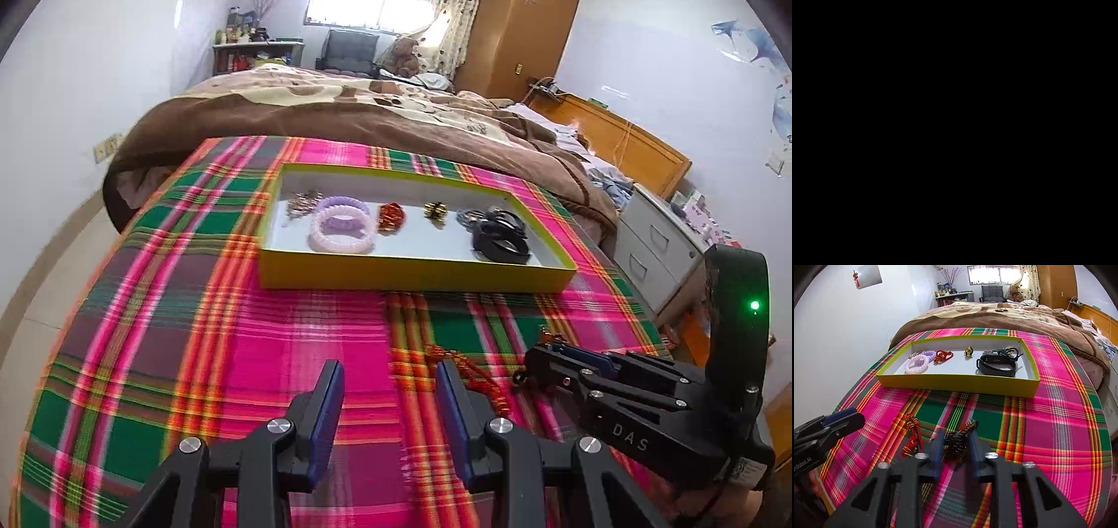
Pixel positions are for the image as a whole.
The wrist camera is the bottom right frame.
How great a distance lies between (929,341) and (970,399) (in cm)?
20.8

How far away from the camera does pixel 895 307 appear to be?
49.49 inches

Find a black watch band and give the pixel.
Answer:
(996,365)

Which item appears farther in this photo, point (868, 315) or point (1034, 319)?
point (868, 315)

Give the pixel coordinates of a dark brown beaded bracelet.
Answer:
[959,439]

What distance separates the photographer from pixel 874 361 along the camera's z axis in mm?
1255

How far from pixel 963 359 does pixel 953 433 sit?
166mm

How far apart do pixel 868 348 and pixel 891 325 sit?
48.0cm

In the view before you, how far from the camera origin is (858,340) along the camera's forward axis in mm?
960

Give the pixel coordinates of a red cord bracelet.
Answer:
(912, 437)

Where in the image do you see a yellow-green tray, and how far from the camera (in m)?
(958,382), 0.167 m

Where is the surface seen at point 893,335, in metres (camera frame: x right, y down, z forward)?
(-0.860, -0.907, 1.403)

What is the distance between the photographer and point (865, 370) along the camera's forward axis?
3.807 feet

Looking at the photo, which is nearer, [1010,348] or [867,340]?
[1010,348]

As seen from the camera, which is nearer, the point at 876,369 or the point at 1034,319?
the point at 876,369

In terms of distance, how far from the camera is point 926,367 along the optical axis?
235 mm

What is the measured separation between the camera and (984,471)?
0.066 metres

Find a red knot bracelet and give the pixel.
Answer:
(942, 355)

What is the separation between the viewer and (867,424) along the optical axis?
173mm

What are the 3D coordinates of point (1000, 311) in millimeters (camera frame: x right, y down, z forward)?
(373, -737, 777)

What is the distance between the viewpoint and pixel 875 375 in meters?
0.281

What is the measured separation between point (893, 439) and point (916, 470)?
0.105 meters
